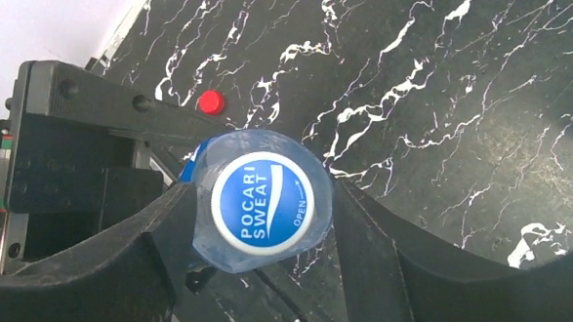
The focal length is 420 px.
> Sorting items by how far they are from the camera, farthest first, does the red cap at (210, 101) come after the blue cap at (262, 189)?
no
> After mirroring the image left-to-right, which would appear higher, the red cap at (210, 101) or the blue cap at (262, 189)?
the red cap
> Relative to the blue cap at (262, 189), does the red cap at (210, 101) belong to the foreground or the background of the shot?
the background
